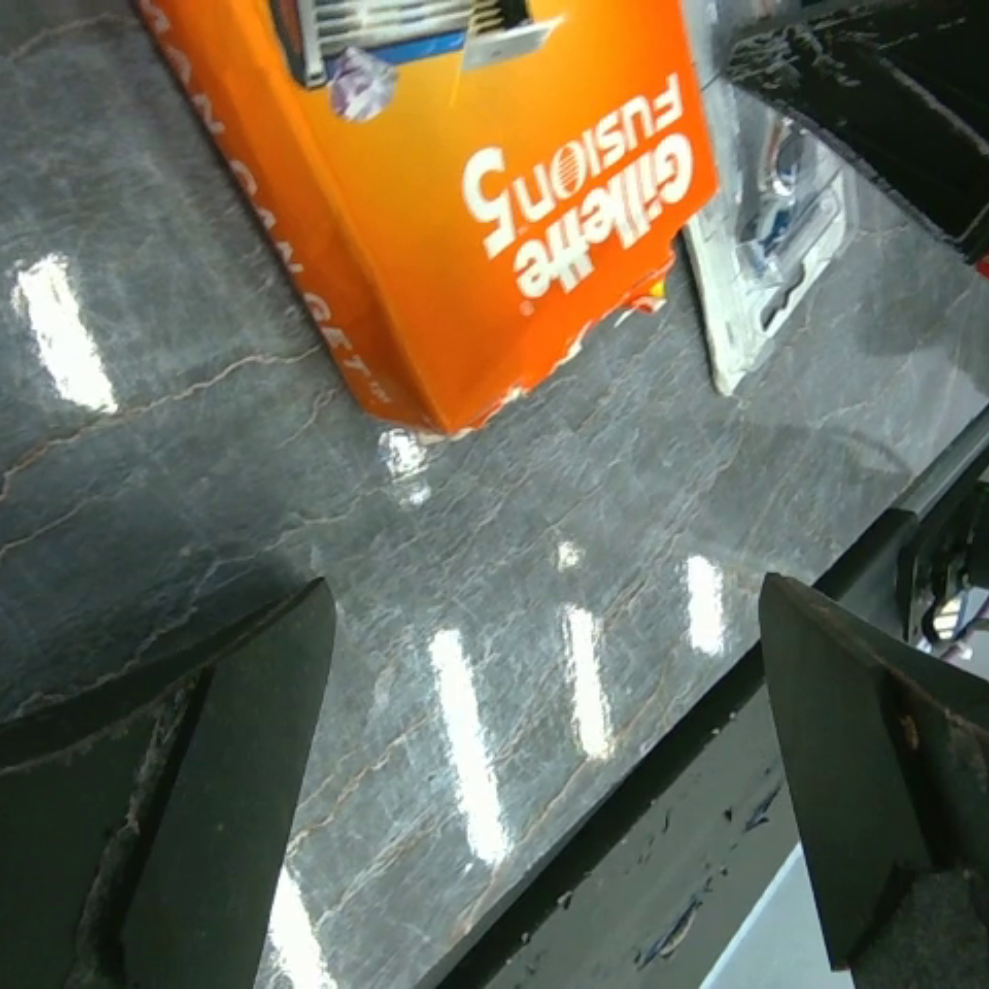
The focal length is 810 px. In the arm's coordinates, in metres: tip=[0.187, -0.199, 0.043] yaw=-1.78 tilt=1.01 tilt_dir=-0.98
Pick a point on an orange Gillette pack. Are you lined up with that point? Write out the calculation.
Orange Gillette pack: pixel (474, 176)
Spot straight below the gripper: (416, 559)
Offset right in the picture ≈ -0.003 m
Offset up in the picture ≈ 0.074 m
Picture right, in the arm's axes = (cos(yaw), sin(yaw)) = (cos(-1.78), sin(-1.78)) = (-0.208, -0.978)
Picture up, in the arm's axes = (-sin(yaw), cos(yaw)) = (0.978, -0.208)
Move = offset right * picture right + offset up * picture up = -0.003 * (-0.208, -0.978) + 0.074 * (0.978, -0.208) = (0.073, -0.012) m
Target = tip + move = (0.187, -0.199) + (0.073, -0.012) = (0.260, -0.211) m
Length of the move = sqrt(0.073^2 + (-0.012)^2) = 0.074 m
Lined up (within 0.02 m)? 0.074 >= 0.02, so no
